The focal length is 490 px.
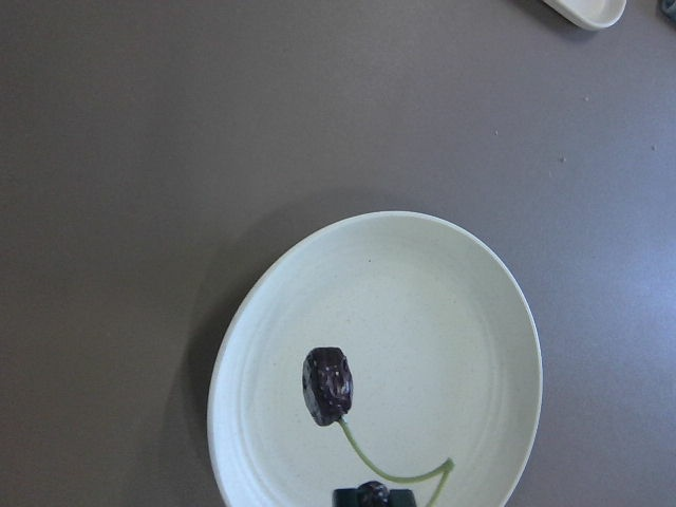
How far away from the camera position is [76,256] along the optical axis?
0.227 m

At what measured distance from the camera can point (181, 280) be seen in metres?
0.244

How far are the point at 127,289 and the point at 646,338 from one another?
0.364 meters

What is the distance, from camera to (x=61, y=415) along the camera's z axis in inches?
8.76

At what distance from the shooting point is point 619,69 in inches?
14.44

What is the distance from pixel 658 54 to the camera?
0.385 meters

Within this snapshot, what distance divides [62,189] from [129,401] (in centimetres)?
10.4

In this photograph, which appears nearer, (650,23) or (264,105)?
(264,105)

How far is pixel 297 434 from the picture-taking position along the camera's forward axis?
0.258 meters

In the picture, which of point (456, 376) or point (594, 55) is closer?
point (456, 376)

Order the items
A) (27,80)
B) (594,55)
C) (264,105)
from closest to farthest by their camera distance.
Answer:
(27,80)
(264,105)
(594,55)

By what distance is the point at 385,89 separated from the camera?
0.952ft

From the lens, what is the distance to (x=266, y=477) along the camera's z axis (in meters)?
0.248

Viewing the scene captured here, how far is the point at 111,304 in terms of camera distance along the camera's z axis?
9.12 inches

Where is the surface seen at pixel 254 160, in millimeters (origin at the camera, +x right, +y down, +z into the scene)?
(-45, -51, 259)

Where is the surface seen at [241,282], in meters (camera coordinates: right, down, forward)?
(-0.050, 0.014, 0.255)

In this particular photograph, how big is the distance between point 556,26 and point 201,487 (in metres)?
0.367

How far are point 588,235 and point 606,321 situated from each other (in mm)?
64

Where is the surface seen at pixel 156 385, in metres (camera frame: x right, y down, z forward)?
(-0.088, 0.062, 0.238)

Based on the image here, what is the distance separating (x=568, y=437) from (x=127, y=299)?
298 mm

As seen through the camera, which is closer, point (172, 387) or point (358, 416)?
point (172, 387)

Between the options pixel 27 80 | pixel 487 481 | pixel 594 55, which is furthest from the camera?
pixel 594 55

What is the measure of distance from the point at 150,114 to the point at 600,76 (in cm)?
31.4
